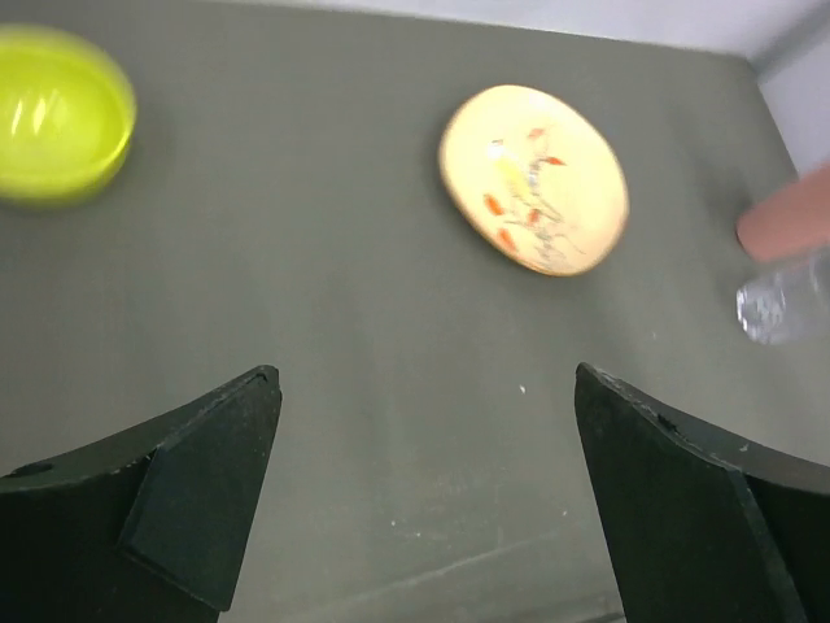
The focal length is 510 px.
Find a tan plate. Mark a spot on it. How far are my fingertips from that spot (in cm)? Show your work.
Where the fingertips would meet: at (424, 377), depth ≈ 14.9 cm
Tan plate: at (532, 174), depth ≈ 50.5 cm
Forward = object depth - fingertip depth = 50.5 - 14.9 = 35.6 cm
Right of the fingertips ≈ 11.0 cm
Down from the fingertips ≈ -15.7 cm
Total distance = sqrt(forward^2 + right^2 + down^2) = sqrt(35.6^2 + 11.0^2 + (-15.7)^2) = 40.4 cm
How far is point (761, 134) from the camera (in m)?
0.686
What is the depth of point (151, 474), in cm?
8.2
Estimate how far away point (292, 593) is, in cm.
33.6
